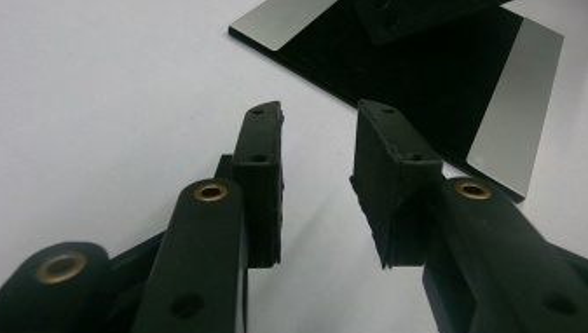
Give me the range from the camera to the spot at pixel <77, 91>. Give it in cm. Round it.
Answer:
Roughly 15cm.
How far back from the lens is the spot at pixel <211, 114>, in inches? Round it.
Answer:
Roughly 6in.
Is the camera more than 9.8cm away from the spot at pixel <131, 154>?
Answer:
Yes.
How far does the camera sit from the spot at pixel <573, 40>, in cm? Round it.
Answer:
Roughly 26cm.
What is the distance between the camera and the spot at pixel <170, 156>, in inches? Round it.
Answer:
Roughly 6in.
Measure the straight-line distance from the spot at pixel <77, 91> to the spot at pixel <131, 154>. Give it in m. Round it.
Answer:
Roughly 0.04m.
